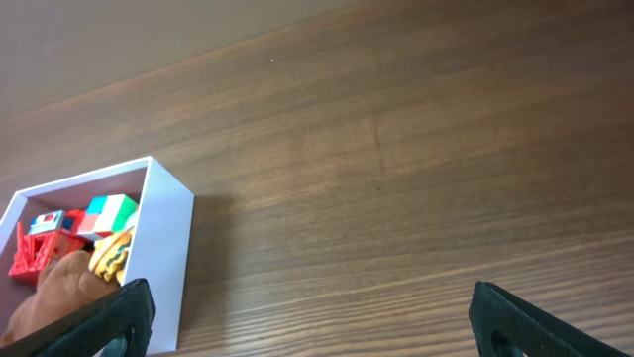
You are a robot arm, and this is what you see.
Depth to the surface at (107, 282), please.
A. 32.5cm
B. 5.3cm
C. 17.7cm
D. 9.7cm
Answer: A. 32.5cm
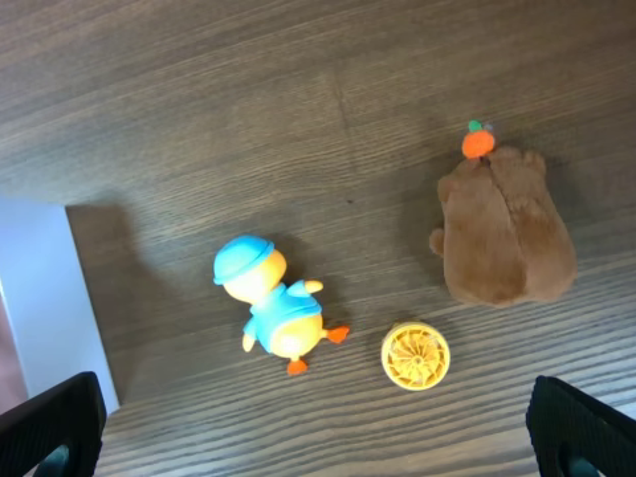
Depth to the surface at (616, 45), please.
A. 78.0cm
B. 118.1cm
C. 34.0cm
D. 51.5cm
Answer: C. 34.0cm
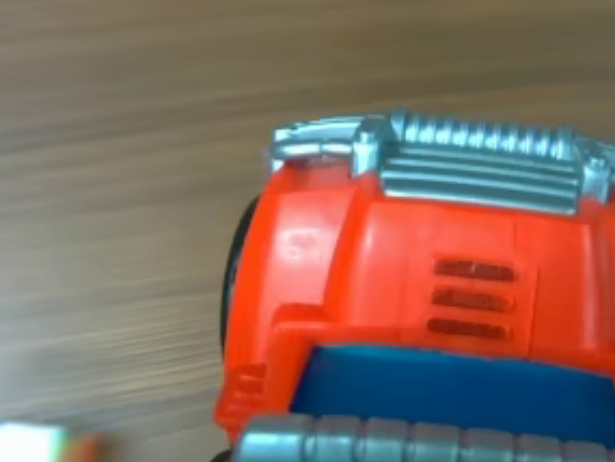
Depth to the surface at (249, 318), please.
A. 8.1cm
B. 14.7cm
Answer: A. 8.1cm
